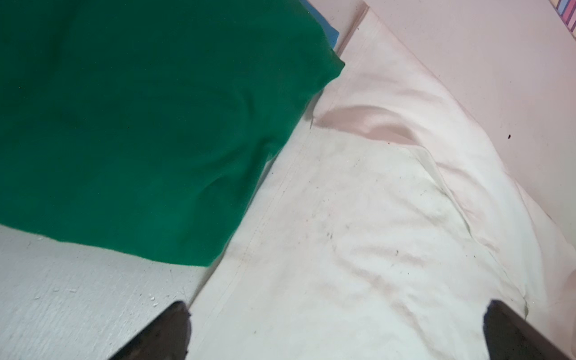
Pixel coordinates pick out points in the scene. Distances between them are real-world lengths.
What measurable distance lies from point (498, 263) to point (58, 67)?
1.461 ft

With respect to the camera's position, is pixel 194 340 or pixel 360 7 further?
pixel 360 7

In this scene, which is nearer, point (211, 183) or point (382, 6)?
point (211, 183)

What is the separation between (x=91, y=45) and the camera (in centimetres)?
16.7

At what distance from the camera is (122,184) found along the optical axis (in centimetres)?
17.9

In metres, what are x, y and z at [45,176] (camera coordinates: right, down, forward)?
(-0.116, -0.003, 0.170)

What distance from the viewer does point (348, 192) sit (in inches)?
10.80

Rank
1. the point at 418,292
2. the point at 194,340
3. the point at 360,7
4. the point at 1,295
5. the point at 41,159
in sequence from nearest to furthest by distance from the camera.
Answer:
the point at 41,159 < the point at 1,295 < the point at 194,340 < the point at 360,7 < the point at 418,292

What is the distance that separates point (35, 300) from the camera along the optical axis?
208mm

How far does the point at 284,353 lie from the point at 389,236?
131mm

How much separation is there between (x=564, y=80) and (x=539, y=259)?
0.266 m

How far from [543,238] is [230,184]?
17.64 inches

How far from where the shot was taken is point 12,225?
0.569ft

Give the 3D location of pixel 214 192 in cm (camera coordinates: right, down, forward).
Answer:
(-4.3, 0.6, 19.6)

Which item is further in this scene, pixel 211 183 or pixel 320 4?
pixel 320 4

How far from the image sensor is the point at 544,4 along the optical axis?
14.95 inches

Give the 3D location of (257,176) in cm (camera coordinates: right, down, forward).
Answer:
(-1.8, -0.3, 20.9)

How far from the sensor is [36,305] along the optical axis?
208mm

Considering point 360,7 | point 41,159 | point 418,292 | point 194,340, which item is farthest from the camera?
point 418,292

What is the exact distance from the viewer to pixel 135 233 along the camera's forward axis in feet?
0.620

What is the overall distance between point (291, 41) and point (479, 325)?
363mm

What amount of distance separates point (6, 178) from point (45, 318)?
0.288 ft

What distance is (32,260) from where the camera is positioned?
0.206 meters
